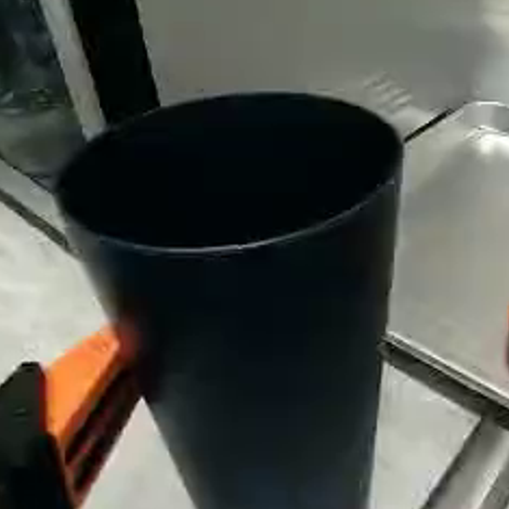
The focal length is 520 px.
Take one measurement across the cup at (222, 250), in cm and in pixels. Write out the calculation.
True size ~ 13.6 cm
Opposite edges: (197, 505), (238, 94)
Size in the image = sqrt((238 - 197)**2 + (505 - 94)**2) = 413 px
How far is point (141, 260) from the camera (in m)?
0.104
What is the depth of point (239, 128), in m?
0.177
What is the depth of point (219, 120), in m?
0.174
